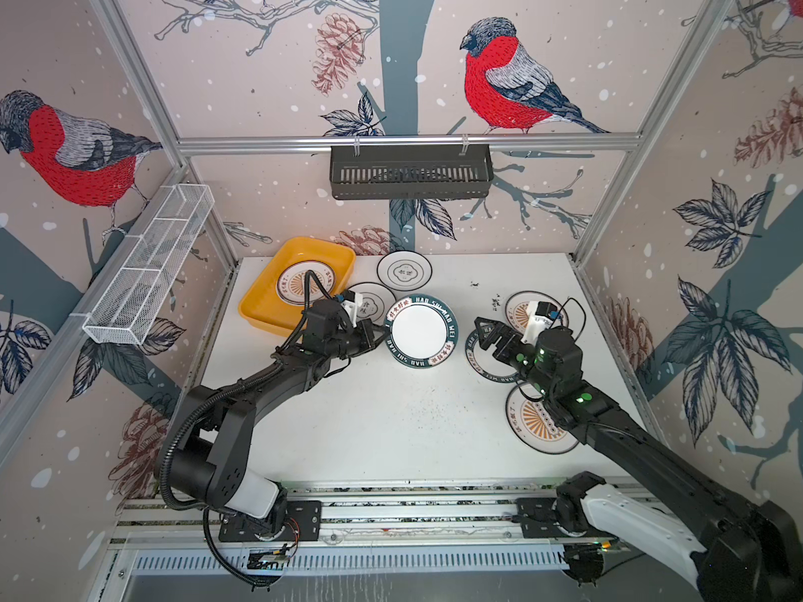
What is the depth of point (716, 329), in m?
0.733
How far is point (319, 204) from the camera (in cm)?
111.5
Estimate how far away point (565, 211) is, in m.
1.140
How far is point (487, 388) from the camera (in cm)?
93.1
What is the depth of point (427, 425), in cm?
87.2
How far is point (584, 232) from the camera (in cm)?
119.0
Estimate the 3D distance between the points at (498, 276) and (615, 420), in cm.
67.2
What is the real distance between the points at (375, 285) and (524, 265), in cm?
50.2
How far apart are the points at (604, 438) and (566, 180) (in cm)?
77.7
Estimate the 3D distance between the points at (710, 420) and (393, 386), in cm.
68.5
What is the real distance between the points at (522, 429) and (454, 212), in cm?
64.8
